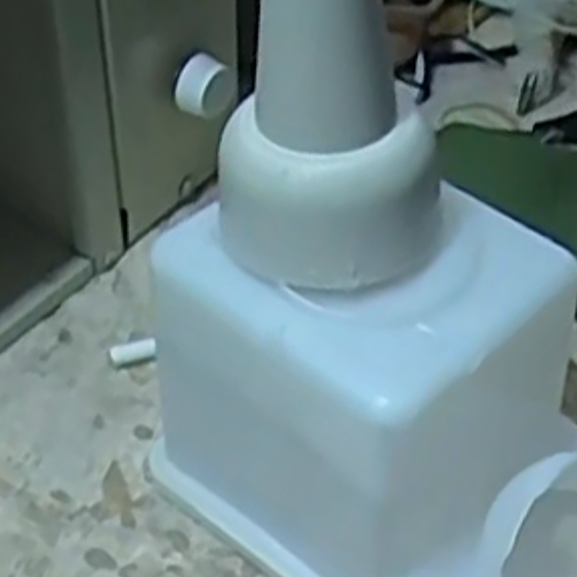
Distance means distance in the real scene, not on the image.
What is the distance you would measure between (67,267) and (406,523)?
228 mm

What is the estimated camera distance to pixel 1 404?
1.605 feet

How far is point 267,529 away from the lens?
423 millimetres

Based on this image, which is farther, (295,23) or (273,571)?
(273,571)

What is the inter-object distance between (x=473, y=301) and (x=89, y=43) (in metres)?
0.20

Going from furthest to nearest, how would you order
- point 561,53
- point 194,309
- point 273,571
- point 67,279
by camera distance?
point 561,53 > point 67,279 > point 273,571 > point 194,309

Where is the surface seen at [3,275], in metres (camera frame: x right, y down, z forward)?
(-0.123, -0.006, 0.533)

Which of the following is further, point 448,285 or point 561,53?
point 561,53

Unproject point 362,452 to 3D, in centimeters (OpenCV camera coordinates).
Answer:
(2.2, 4.8, 35.2)

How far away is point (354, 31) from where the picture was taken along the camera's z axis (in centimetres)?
34.6

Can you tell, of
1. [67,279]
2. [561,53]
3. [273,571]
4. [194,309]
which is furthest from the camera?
[561,53]

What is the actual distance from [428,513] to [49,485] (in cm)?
16.8

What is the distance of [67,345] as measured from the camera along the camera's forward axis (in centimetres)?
51.2

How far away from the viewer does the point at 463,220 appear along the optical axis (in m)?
0.40

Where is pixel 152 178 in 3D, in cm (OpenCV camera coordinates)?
(-6.0, -4.9, 54.4)

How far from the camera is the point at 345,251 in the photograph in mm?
360

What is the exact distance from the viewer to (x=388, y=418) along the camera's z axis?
0.34 m

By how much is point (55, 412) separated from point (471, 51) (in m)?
0.32

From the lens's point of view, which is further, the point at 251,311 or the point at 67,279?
the point at 67,279

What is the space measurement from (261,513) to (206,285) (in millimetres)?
92

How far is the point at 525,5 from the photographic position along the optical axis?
66.1 cm

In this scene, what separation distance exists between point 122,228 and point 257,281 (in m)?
0.18

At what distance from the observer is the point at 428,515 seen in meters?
0.36
